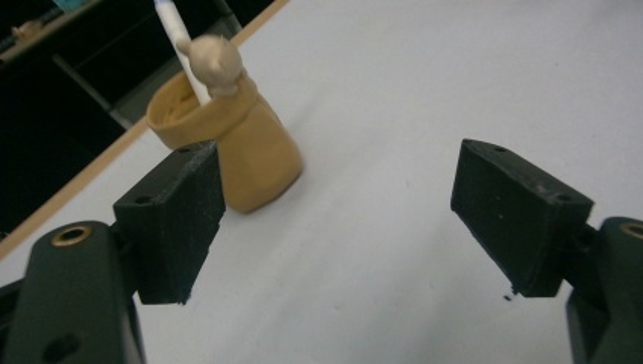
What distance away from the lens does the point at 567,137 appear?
0.554 feet

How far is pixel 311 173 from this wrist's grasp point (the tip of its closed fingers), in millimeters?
119

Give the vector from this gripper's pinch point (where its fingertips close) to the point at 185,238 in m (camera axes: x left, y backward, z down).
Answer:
(0.039, 0.026, 0.019)

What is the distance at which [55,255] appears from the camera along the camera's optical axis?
63 millimetres

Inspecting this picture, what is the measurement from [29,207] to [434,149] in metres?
1.74

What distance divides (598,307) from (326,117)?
21.7cm

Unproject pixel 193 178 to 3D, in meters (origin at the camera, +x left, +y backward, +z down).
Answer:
(0.034, -0.087, -0.001)

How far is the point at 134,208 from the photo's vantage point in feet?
0.23

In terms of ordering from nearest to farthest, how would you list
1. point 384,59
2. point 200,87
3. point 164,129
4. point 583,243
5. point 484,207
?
1. point 583,243
2. point 484,207
3. point 164,129
4. point 200,87
5. point 384,59

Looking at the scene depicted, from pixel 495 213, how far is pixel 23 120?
5.539ft

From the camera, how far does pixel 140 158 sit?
34.2cm

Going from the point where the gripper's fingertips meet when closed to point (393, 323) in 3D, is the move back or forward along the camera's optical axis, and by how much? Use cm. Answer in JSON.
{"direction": "forward", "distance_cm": 3.7}

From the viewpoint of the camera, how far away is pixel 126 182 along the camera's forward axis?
0.32 metres

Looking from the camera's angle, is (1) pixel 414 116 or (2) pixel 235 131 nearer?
(2) pixel 235 131

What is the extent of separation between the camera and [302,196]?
0.22 m

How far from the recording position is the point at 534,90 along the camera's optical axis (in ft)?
0.65

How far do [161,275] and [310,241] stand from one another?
12.0 centimetres

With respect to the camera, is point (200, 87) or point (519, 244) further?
point (200, 87)

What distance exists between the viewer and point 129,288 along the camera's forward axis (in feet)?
0.23

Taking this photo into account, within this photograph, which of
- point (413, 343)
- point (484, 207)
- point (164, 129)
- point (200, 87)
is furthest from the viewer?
point (200, 87)

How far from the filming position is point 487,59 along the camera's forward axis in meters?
0.23

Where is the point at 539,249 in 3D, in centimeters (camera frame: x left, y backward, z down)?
(-5.0, -7.5, 1.5)

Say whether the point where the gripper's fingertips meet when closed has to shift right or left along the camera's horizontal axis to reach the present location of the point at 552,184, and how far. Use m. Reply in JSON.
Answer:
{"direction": "right", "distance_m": 0.050}

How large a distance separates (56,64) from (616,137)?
5.515ft

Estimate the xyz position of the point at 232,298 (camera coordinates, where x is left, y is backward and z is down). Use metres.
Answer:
(0.050, -0.186, 0.065)

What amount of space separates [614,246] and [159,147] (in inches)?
14.19

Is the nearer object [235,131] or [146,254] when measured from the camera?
[146,254]
